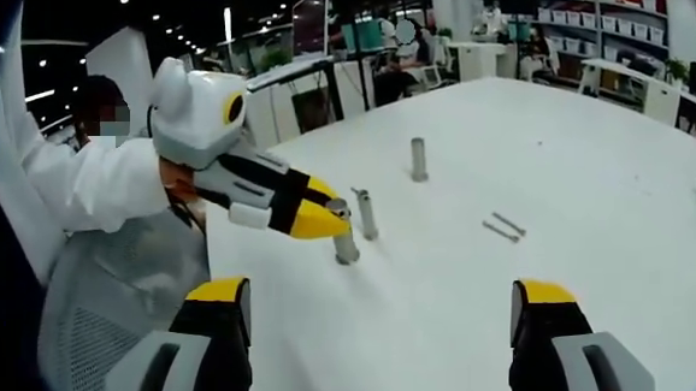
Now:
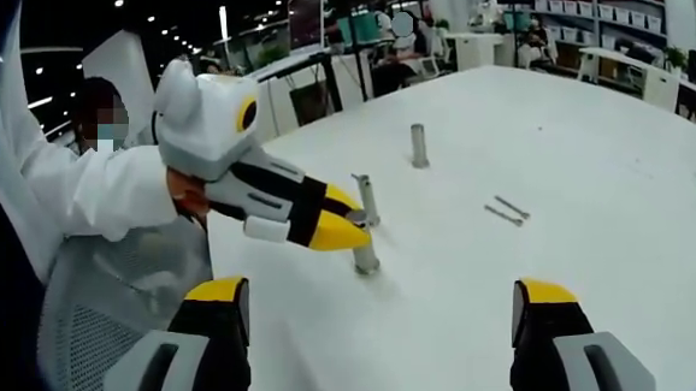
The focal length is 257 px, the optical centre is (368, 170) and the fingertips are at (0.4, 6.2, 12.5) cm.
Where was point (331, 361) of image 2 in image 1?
[328, 365]
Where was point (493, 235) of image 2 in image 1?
[490, 251]
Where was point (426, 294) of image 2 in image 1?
[423, 305]
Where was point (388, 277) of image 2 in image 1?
[385, 286]
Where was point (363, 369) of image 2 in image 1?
[359, 374]
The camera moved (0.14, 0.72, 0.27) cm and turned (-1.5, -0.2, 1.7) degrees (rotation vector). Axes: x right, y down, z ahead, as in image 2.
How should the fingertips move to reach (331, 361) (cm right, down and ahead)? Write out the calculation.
Same point in image 1: (328, 365)
Lens distortion: too large to triangulate
Estimated depth ≈ 16.2 cm
Right of the camera ≈ -3.0 cm
Down from the camera ≈ 15.3 cm
From the fingertips = (right, down, depth) - fingertips = (-3.0, 15.3, 16.2) - (0.4, 6.2, 12.5) = (-3.4, 9.1, 3.7) cm
Between the fingers? no
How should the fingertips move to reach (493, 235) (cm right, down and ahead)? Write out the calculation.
Same point in image 1: (490, 251)
Lens distortion: too large to triangulate
Estimated depth ≈ 24.4 cm
Right of the camera ≈ 13.2 cm
Down from the camera ≈ 6.8 cm
From the fingertips = (right, down, depth) - fingertips = (13.2, 6.8, 24.4) - (0.4, 6.2, 12.5) = (12.8, 0.6, 11.9) cm
Between the fingers? no
